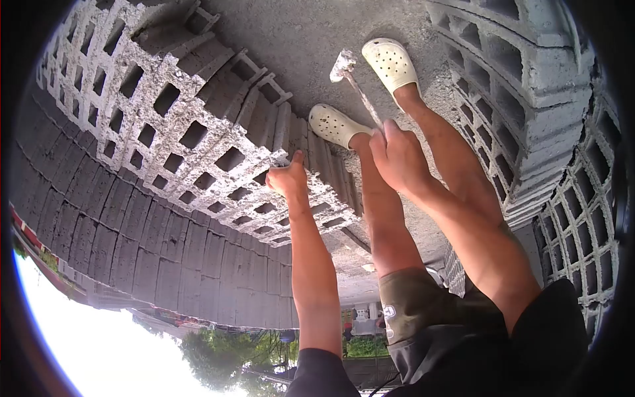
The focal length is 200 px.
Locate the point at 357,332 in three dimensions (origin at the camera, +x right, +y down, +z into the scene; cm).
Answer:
(114.6, 417.2, 504.0)

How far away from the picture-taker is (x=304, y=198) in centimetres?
40.4

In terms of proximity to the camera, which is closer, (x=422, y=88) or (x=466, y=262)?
(x=466, y=262)

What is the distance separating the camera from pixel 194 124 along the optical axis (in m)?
0.323

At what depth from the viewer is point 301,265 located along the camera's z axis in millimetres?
330

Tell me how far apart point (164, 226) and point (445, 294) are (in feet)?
3.055

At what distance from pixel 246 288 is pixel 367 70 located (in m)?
1.042

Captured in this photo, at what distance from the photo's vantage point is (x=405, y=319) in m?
0.302

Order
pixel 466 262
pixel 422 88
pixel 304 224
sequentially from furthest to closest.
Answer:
pixel 422 88, pixel 304 224, pixel 466 262

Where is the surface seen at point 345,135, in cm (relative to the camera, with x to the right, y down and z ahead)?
(7.8, -17.9, 59.5)

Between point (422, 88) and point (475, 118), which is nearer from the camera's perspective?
point (475, 118)

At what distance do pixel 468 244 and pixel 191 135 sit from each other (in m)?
0.507

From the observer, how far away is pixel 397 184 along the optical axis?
267 millimetres

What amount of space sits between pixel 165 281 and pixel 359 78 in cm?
96.6

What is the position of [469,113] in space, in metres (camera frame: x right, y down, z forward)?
(0.449, -0.245, 0.447)

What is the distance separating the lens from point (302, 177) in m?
0.413

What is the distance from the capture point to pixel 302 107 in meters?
0.584

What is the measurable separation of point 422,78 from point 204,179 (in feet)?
2.290

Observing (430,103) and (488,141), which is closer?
(488,141)

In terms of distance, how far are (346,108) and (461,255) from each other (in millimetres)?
524

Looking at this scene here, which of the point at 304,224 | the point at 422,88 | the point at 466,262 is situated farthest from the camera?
the point at 422,88

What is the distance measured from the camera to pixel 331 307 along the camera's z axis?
28.6 centimetres

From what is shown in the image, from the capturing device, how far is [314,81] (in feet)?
1.711
